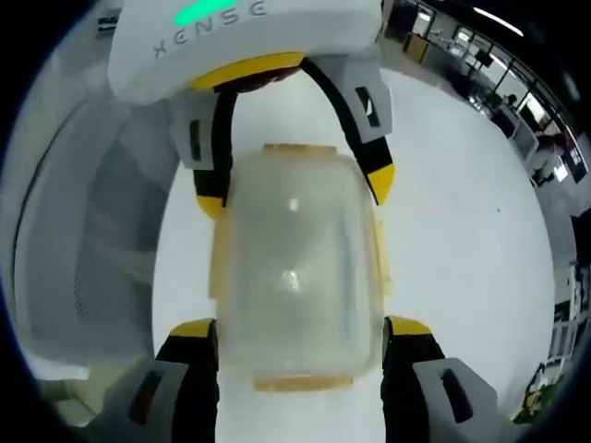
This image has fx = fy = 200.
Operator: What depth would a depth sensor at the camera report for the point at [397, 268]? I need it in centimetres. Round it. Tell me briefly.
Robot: Looks like 19 cm.
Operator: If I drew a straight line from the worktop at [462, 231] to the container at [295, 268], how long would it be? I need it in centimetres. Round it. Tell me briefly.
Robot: About 26 cm.
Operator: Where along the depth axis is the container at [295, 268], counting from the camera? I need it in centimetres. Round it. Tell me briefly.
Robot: The depth is 17 cm.
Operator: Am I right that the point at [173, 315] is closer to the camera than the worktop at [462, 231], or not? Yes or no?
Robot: yes
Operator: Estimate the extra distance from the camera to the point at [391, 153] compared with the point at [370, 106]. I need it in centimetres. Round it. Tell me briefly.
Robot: The point at [391, 153] is farther by 17 cm.
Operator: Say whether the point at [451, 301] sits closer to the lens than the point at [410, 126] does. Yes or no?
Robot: yes
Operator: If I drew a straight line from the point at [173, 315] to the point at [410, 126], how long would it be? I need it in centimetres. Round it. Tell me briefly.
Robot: About 47 cm apart.
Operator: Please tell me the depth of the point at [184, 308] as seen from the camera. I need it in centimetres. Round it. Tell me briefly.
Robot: About 16 cm from the camera.
